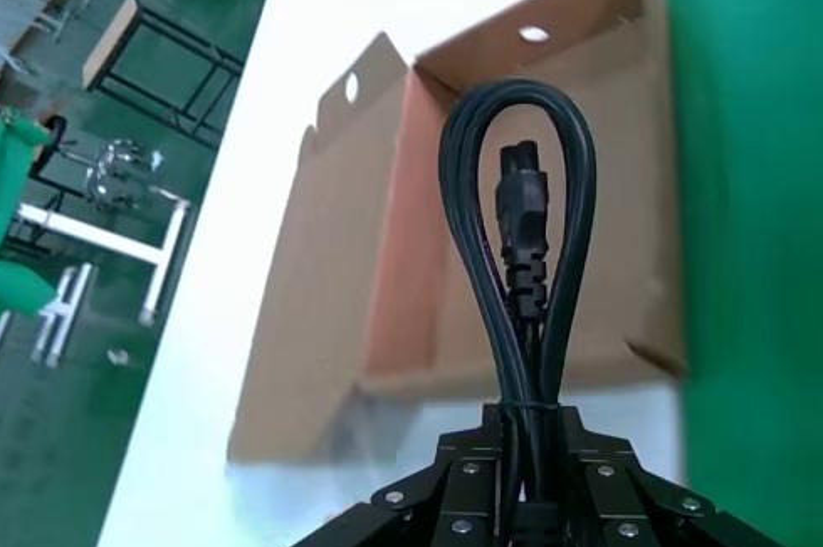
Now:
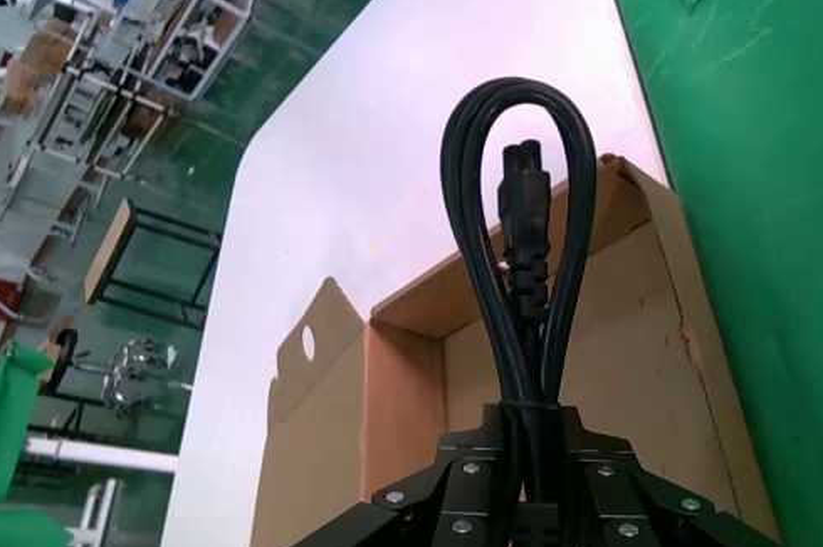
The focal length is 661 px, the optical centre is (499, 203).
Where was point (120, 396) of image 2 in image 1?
[102, 190]
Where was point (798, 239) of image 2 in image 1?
[741, 33]
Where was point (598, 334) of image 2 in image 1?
[587, 90]
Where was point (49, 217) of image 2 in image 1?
[33, 7]
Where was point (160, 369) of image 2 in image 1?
[143, 173]
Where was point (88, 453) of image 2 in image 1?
[74, 229]
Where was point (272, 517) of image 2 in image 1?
[304, 217]
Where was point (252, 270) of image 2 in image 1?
[289, 48]
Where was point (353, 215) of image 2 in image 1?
[394, 5]
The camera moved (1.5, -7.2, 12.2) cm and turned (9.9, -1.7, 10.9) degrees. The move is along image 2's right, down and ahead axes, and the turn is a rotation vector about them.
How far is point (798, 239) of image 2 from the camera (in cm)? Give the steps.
Same point in image 1: (741, 33)
Lens distortion: small
Corrected for the turn = (741, 33) rotated by (-9.9, 1.7, -10.9) degrees = (730, 106)
Shift in y = 106 - 239 = -133 px
Pixels from centre = 106 - 203 = -97 px
Depth = (focal length * move down - pixels from centre * move ahead) / shift = (661 * (-7.2) - (-97) * 12.2) / (-133) = (-4759.2 - (-1183.4)) / (-133) = -3575.8 / (-133) = 26.9 cm
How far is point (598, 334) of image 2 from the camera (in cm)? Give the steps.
Same point in image 1: (587, 90)
Lens distortion: small
Corrected for the turn = (587, 90) rotated by (-9.9, 1.7, -10.9) degrees = (593, 188)
Shift in y = 188 - 334 = -146 px
Pixels from centre = 188 - 203 = -15 px
Depth = (focal length * move down - pixels from centre * move ahead) / shift = (661 * (-7.2) - (-15) * 12.2) / (-146) = (-4759.2 - (-183)) / (-146) = -4576.2 / (-146) = 31.3 cm
